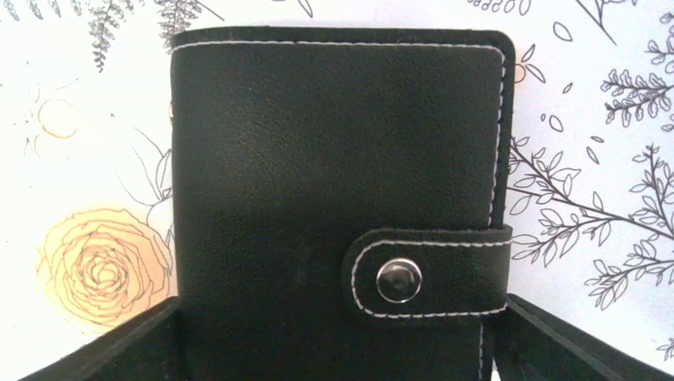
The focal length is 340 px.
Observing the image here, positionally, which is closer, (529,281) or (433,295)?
(433,295)

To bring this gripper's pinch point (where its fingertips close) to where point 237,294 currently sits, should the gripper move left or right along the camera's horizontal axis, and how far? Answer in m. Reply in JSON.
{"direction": "left", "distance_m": 0.024}

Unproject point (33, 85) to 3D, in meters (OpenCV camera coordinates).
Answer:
(-0.079, -0.028, 0.088)

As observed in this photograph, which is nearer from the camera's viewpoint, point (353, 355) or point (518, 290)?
point (353, 355)

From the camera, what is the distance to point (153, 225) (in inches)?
3.70

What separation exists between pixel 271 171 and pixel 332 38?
0.100 feet

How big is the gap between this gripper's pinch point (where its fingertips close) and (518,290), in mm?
51

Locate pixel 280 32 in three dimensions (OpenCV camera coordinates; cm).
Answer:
(-1.2, -3.3, 7.0)

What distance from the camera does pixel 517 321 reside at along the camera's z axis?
0.080 m

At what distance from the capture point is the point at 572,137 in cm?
9.3

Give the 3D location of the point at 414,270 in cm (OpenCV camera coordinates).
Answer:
(1.6, 1.6, 7.3)

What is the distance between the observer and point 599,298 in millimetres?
100

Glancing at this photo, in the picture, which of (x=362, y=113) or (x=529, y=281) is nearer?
(x=362, y=113)

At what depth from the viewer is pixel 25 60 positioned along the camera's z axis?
87mm

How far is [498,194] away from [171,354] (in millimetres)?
86

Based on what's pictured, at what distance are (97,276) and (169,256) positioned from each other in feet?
0.071

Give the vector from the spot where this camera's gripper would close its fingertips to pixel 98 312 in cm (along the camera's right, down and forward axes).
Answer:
(-7.1, 0.0, 0.2)

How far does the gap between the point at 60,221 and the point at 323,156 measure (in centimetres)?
7.8

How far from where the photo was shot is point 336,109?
0.071 m

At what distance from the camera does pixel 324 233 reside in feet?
0.241

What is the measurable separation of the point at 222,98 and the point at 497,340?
9.0 cm

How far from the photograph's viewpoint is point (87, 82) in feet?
0.290

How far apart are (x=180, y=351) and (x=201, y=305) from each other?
0.020 metres

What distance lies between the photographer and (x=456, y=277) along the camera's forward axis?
0.074 m
